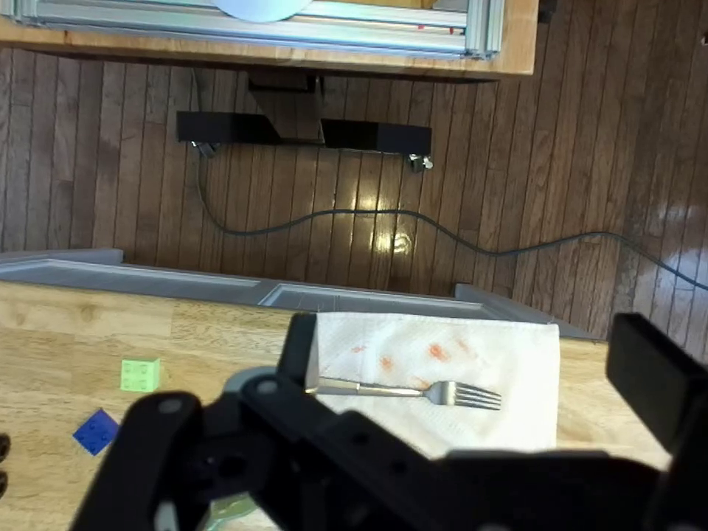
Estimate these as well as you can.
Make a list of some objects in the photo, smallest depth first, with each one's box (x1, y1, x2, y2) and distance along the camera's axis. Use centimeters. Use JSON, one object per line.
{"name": "blue toy block", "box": [73, 409, 119, 455], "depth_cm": 55.9}
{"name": "silver fork", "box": [307, 378, 502, 410], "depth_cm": 56.4}
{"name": "green toy block", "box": [120, 358, 160, 392], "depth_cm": 56.4}
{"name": "white paper napkin", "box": [316, 313, 560, 458], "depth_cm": 57.0}

